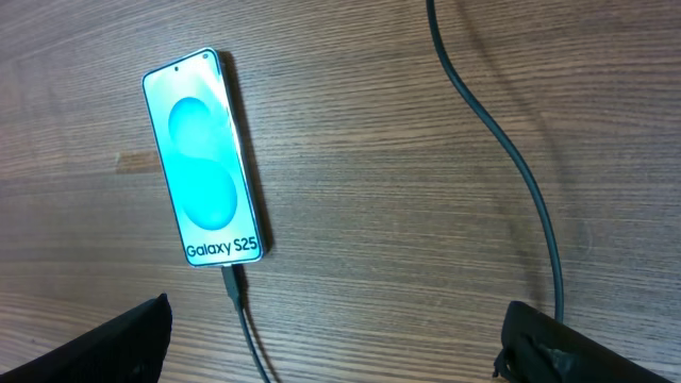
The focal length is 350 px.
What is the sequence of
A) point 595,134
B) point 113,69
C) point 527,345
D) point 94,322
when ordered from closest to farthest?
point 527,345 < point 595,134 < point 113,69 < point 94,322

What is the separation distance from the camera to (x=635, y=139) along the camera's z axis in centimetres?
16.8

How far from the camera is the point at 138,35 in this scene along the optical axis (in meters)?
0.255

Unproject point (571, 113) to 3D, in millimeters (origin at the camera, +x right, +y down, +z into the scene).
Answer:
(120, -39, 174)

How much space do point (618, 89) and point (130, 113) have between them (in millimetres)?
315

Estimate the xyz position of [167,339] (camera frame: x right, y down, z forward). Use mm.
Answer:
(-47, 41, 95)

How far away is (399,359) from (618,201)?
6.07 inches

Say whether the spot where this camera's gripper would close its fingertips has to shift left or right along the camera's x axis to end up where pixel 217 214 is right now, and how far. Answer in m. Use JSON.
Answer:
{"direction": "left", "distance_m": 0.084}

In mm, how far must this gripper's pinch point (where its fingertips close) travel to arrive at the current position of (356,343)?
153

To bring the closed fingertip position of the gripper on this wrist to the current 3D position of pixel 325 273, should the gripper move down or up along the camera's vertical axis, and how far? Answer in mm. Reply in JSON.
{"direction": "down", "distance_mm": 21}

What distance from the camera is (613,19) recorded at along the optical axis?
16.4 centimetres

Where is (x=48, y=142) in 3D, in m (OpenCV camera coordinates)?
(-0.254, -0.043, 0.301)

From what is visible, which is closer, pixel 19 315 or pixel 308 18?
pixel 308 18

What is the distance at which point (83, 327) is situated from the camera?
31.9cm

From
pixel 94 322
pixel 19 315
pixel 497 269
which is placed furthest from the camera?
pixel 19 315

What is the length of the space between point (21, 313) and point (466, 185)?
1.442ft

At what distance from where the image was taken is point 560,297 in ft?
0.589

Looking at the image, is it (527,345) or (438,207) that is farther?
(438,207)

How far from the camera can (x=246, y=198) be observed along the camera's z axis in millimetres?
233

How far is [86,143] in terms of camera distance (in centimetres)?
28.6

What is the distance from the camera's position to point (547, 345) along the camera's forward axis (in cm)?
7.5

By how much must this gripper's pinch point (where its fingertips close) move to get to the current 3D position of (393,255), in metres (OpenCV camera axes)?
(0.035, 0.006, 0.120)

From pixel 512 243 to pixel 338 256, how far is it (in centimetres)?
10.4

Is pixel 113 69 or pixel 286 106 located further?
pixel 113 69

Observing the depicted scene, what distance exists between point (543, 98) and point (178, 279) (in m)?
0.279

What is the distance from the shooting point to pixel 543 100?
17.8cm

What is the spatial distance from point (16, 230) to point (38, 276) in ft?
0.162
